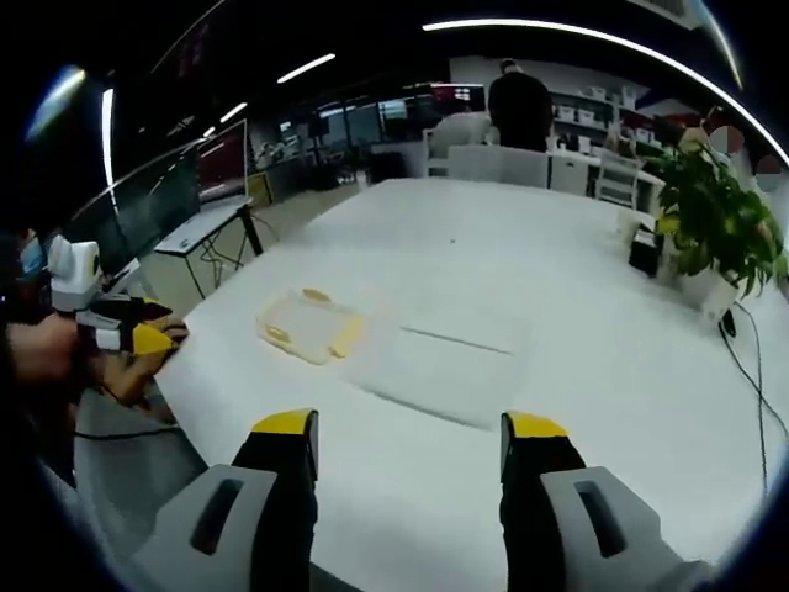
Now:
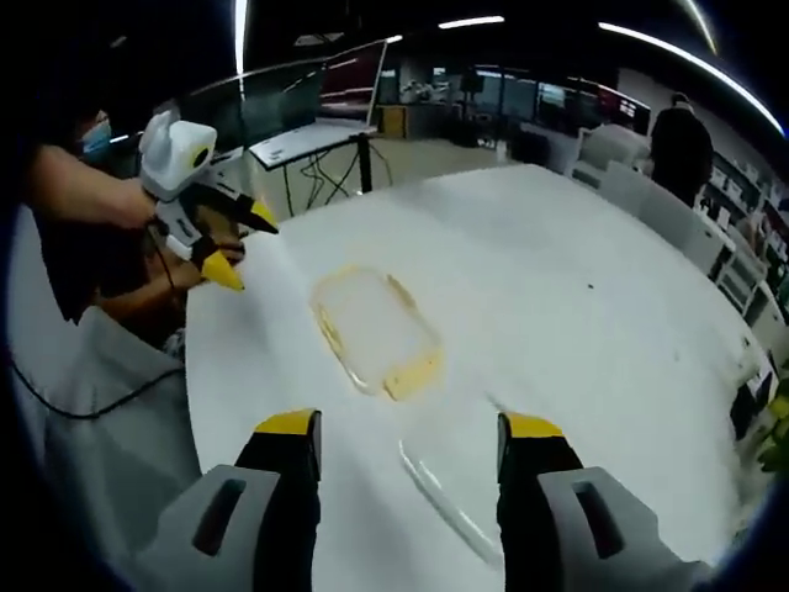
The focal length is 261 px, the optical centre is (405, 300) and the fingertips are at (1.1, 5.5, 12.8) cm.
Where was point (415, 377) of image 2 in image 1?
[348, 338]
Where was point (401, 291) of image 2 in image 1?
[316, 295]
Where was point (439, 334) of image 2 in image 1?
[354, 309]
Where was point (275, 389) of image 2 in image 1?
[259, 396]
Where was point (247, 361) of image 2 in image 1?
[227, 390]
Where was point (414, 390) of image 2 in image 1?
[351, 345]
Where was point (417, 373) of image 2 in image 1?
[348, 335]
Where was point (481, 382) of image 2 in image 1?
[395, 322]
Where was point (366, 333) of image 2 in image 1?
[305, 331]
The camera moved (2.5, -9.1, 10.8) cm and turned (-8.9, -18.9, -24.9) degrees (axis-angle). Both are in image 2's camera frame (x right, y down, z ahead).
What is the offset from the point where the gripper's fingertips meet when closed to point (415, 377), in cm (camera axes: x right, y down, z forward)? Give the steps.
Same point in image 1: (348, 338)
Lens distortion: small
Without the rotation = (348, 338) rotated by (8.9, 18.9, 24.9) degrees = (431, 289)
Parallax in y = 289 − 377 = -88 px
Pixels from centre = 289 − 300 = -11 px
Depth = (focal length × move down − pixels from centre × move ahead) / parallax = (261 × (-9.1) − (-11) × 10.8) / (-88) = (-2375.1 − (-118.8)) / (-88) = -2256.3 / (-88) = 25.6 cm
Right of the camera ≈ 0.9 cm
Down from the camera ≈ 7.9 cm
Offset = (right, down, depth) − fingertips = (0.9, 7.9, 25.6) − (1.1, 5.5, 12.8) = (-0.2, 2.4, 12.8) cm
Between the fingers? no
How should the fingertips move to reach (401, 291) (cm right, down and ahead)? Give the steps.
Same point in image 1: (316, 295)
Lens distortion: small
Without the rotation = (316, 295) rotated by (8.9, 18.9, 24.9) degrees = (421, 238)
Parallax in y = 238 − 291 = -53 px
Pixels from centre = 238 − 300 = -62 px
Depth = (focal length × move down − pixels from centre × move ahead) / parallax = (261 × (-9.1) − (-62) × 10.8) / (-53) = (-2375.1 − (-669.6)) / (-53) = -1705.5 / (-53) = 32.2 cm
Right of the camera ≈ -0.6 cm
Down from the camera ≈ -1.0 cm
Offset = (right, down, depth) − fingertips = (-0.6, -1.0, 32.2) − (1.1, 5.5, 12.8) = (-1.7, -6.5, 19.4) cm
Between the fingers? no
